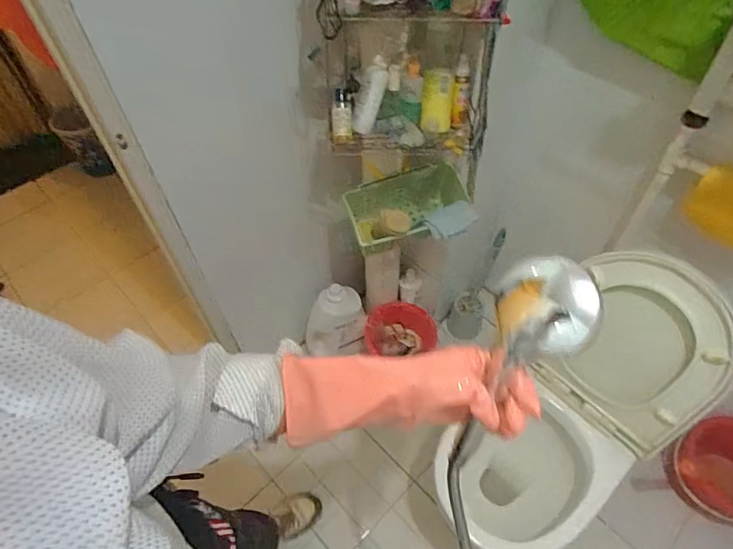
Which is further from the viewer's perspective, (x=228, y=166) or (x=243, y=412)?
(x=228, y=166)

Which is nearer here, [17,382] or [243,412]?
[17,382]

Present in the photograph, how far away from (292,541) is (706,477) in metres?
1.180

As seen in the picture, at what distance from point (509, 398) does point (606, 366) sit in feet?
2.380

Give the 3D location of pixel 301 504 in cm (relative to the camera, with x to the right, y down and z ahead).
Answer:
(-18.7, 66.5, 135.2)

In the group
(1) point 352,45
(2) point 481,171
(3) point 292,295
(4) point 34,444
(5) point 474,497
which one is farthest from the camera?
(3) point 292,295

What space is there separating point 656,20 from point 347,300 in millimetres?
1013

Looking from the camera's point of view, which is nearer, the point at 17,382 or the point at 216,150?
the point at 17,382

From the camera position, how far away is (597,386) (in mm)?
1076

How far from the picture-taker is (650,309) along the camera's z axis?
3.110ft

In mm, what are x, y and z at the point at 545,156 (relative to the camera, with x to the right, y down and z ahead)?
(509, -335, 1329)

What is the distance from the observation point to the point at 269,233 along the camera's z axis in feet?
5.040

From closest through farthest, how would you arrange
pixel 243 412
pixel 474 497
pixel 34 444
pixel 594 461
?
1. pixel 34 444
2. pixel 243 412
3. pixel 594 461
4. pixel 474 497

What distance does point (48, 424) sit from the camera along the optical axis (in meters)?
0.249

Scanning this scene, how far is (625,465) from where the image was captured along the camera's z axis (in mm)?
1072

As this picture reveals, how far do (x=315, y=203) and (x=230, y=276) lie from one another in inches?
21.11

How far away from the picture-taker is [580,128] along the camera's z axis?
4.025ft

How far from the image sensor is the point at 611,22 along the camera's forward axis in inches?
37.21

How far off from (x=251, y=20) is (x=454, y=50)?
0.424 m

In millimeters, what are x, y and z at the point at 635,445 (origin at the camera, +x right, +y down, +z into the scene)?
(611, 389, 1063)

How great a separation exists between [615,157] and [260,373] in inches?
45.69

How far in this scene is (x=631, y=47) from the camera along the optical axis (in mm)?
979

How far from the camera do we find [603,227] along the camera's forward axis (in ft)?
4.446
